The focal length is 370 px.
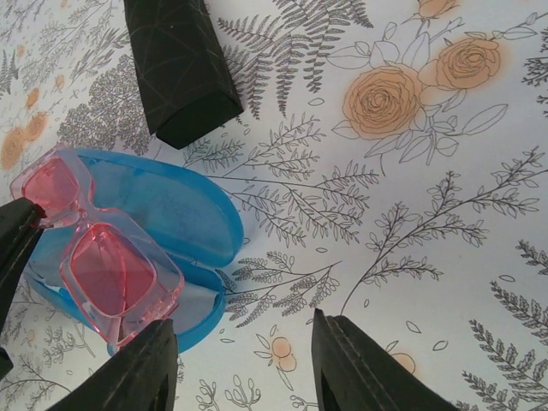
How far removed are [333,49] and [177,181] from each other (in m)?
0.119

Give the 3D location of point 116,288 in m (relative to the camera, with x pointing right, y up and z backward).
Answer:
(-0.073, -0.039, -0.165)

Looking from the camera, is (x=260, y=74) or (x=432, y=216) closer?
(x=432, y=216)

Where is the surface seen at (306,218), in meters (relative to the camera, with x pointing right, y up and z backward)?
(0.017, -0.007, -0.200)

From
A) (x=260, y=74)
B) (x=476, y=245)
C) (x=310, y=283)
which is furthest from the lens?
(x=260, y=74)

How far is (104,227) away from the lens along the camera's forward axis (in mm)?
177

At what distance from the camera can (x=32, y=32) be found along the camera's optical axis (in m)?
0.389

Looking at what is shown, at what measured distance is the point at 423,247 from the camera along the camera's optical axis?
0.173 metres

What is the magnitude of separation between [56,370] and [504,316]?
0.287 metres

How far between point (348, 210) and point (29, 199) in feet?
0.576

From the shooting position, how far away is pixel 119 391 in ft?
0.191

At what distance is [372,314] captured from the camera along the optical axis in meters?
0.175

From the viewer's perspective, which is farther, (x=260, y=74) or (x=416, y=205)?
(x=260, y=74)

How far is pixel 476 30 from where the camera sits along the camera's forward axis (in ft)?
0.603

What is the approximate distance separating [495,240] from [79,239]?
192 millimetres

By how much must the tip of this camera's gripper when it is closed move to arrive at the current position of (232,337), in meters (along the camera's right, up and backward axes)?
(-0.017, -0.039, -0.109)

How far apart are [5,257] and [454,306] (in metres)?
0.219

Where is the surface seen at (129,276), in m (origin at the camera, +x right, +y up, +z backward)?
(-0.067, -0.033, -0.165)

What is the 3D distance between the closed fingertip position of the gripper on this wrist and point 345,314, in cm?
9.7

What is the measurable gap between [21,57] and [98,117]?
183mm

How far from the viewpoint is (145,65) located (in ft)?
0.759

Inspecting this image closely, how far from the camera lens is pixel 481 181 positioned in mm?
169

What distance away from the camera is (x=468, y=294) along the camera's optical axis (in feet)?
0.529

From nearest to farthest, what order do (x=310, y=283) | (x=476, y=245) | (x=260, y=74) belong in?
(x=476, y=245)
(x=310, y=283)
(x=260, y=74)

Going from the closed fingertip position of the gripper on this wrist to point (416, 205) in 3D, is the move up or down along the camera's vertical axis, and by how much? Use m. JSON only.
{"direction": "up", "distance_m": 0.035}

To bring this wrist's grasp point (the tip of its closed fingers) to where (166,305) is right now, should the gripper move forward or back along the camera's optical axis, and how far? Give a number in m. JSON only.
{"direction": "forward", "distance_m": 0.066}
